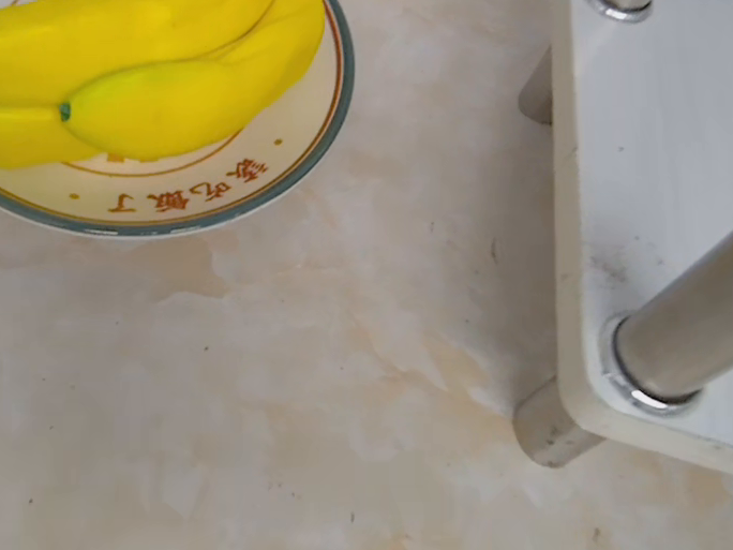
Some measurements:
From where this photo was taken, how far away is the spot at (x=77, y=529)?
roughly 22.3 cm
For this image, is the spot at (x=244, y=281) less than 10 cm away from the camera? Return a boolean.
false
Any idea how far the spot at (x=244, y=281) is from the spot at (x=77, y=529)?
roughly 10.3 cm
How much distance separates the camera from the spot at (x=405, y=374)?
roughly 28.4 cm
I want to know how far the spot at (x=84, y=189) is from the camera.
roughly 26.2 cm
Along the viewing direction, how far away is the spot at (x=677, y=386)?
roughly 22.4 cm
